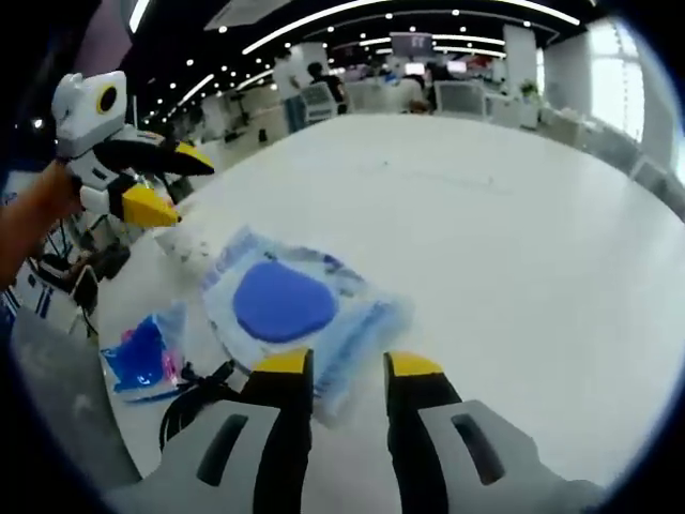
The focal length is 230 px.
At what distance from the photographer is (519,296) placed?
0.159m

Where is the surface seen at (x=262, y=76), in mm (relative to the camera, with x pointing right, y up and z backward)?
(-1841, 3870, -3606)

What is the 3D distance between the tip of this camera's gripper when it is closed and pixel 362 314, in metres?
0.043

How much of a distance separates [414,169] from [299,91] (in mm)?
3310

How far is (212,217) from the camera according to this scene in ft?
1.237

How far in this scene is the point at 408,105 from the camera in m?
1.955

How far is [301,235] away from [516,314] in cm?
25.0

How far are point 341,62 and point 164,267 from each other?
140.55 inches

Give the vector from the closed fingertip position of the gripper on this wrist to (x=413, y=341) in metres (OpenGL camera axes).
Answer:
(0.039, -0.010, -0.028)

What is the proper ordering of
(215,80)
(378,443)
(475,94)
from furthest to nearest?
(215,80) → (475,94) → (378,443)

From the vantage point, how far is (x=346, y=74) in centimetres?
259.1

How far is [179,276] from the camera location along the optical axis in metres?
0.263

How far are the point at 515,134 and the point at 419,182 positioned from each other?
1.916 ft

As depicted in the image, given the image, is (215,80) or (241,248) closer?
(241,248)

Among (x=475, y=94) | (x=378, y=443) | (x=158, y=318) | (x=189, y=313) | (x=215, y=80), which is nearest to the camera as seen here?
(x=378, y=443)

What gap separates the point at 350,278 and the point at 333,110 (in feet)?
9.329

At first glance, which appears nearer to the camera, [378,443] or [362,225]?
[378,443]

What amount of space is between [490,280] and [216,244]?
35.3 centimetres

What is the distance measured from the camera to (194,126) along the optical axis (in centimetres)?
368.6

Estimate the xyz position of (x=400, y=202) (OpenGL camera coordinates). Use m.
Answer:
(0.072, 0.068, -0.294)

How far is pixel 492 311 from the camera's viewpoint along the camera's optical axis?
0.514 ft

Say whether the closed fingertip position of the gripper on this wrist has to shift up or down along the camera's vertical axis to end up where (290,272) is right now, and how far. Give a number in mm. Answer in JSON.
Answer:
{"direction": "up", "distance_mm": 36}

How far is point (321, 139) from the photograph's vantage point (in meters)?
0.642

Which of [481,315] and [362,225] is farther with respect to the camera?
[362,225]

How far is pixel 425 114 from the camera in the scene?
1.948 meters

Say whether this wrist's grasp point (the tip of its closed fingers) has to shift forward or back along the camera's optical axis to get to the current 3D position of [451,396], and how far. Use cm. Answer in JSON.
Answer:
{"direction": "back", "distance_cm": 6.5}

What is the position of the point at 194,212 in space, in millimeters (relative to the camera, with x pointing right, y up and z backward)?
(-344, 92, -423)
